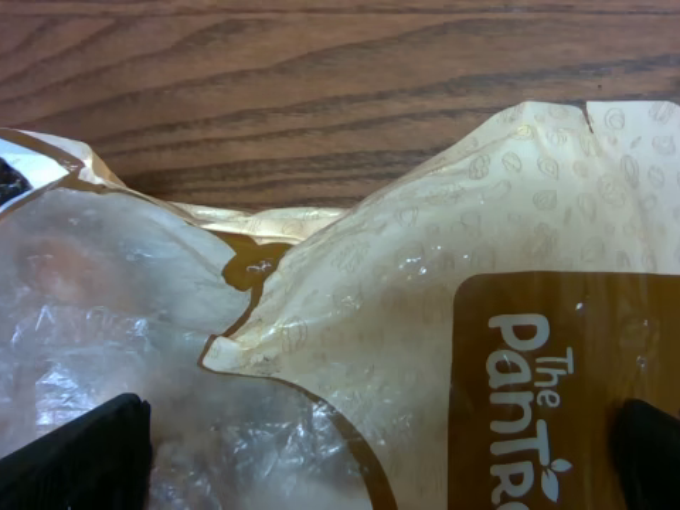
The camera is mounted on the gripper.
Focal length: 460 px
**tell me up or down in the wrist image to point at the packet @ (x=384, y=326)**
For the fingers to point right at the packet @ (x=384, y=326), the wrist-cam view says move up.

